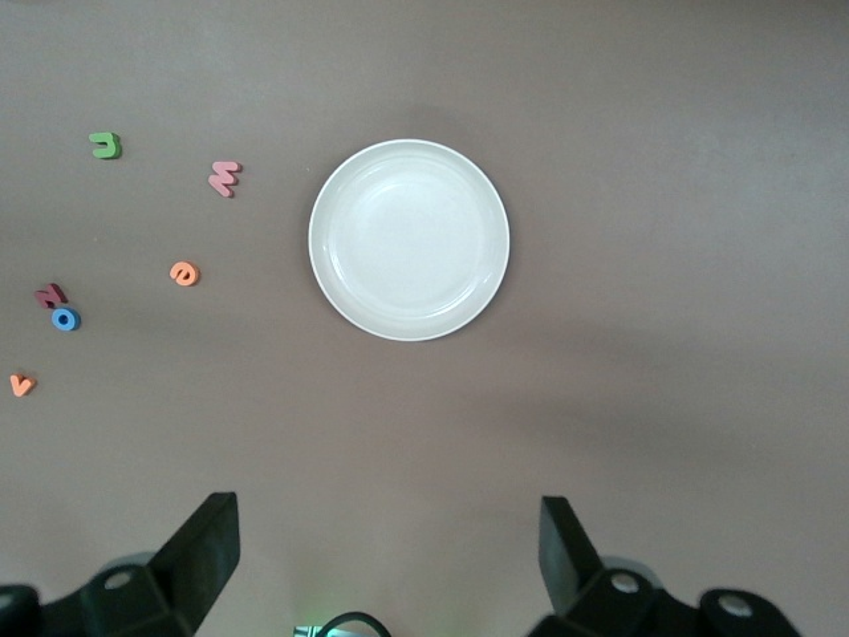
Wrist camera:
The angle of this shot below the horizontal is 76°.
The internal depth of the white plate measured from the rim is 16 millimeters.
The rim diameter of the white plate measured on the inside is 181 millimeters.
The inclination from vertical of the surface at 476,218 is 71°.
